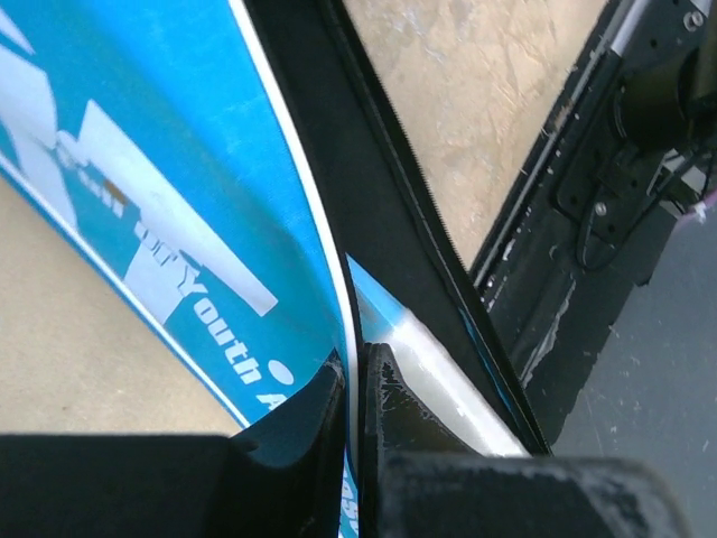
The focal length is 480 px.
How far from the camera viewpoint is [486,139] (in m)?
0.338

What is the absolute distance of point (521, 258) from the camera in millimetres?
346

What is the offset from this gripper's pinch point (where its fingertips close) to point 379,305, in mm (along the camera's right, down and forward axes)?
(5, -13, 28)

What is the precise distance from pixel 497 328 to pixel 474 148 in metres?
0.130

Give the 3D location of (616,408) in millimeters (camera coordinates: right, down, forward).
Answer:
(206, 111, 368)

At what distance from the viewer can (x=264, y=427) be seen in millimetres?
84

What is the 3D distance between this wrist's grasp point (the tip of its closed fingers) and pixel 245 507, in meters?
0.107

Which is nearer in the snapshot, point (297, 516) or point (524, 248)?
point (297, 516)

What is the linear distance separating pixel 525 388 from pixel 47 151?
32.7cm

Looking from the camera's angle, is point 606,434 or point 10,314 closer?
point 10,314

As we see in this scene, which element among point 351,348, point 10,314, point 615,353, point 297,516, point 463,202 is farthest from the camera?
point 615,353

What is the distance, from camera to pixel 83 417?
28.7 cm

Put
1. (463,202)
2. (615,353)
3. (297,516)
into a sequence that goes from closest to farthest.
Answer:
1. (297,516)
2. (463,202)
3. (615,353)

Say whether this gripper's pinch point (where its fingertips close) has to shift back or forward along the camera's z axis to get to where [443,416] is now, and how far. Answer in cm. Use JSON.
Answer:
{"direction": "forward", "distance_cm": 3.8}

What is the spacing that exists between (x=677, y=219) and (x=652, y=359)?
11.6 cm

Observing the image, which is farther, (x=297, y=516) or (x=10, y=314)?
(x=10, y=314)

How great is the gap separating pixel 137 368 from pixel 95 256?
0.232 feet

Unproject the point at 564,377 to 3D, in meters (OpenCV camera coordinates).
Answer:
(0.156, 0.082, 0.354)

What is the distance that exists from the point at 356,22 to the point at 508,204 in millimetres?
160

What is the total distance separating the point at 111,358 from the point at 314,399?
23.4cm

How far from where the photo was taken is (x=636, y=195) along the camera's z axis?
1.170 ft

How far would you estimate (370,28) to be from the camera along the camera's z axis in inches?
12.35

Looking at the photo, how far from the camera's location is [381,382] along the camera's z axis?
109 millimetres

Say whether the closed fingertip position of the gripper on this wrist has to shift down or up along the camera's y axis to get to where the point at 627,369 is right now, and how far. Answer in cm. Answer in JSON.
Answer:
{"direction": "down", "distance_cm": 5.4}

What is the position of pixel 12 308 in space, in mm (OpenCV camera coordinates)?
(-189, 22, 275)

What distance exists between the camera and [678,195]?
1.208 feet

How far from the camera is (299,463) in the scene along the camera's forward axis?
0.063 meters
